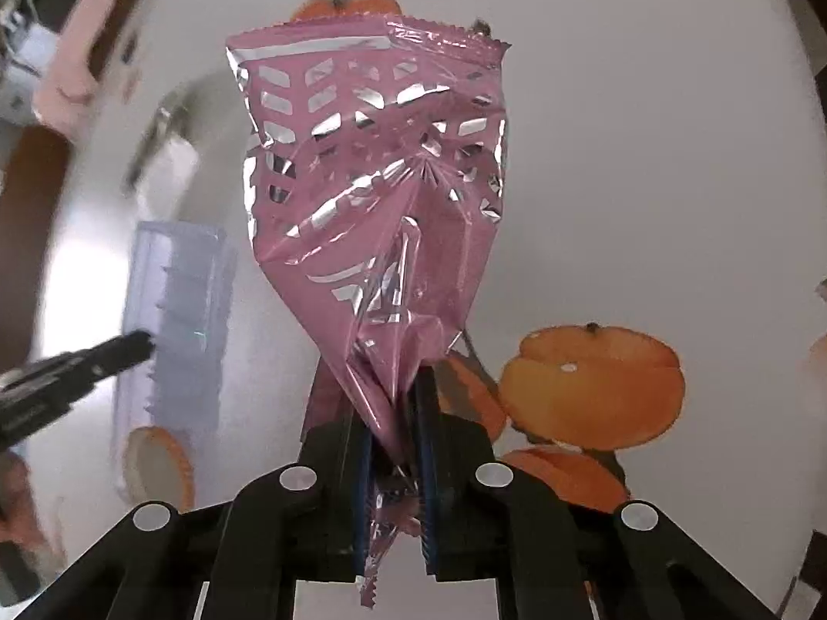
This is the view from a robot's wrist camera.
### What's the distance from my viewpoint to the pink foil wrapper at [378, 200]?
Approximately 10.3 cm

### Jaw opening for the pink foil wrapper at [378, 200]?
Approximately 5.8 cm

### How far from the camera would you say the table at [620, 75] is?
Approximately 16.9 cm

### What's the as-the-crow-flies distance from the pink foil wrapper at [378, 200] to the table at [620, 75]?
Approximately 13.5 cm

